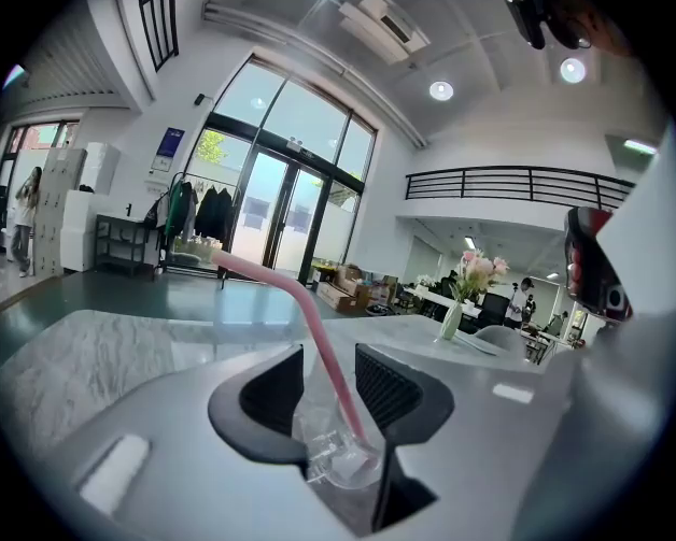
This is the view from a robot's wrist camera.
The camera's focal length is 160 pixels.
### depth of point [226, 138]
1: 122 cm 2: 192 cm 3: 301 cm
2

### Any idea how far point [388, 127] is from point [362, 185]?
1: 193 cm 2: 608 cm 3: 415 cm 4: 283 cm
1

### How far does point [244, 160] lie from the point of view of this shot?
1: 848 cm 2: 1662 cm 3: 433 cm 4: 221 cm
4

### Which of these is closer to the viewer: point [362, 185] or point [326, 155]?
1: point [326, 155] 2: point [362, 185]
1

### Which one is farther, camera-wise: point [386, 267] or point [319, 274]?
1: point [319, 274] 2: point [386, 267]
2

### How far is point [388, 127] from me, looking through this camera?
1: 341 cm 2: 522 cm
1

